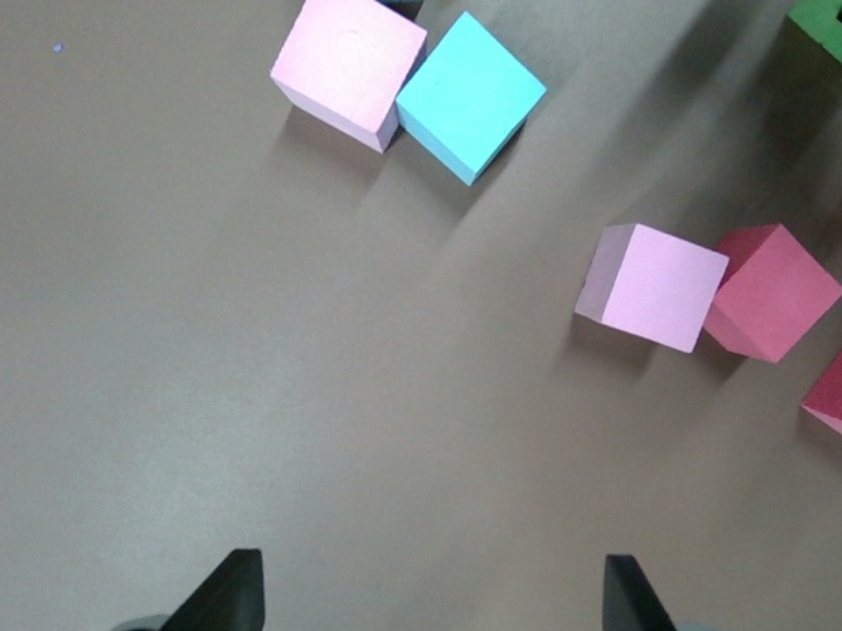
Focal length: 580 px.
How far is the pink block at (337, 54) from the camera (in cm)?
29.7
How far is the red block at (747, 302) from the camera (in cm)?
35.3
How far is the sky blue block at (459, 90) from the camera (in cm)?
30.8
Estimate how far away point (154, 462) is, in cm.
39.8
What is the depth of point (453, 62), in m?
0.307
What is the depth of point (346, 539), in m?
0.415
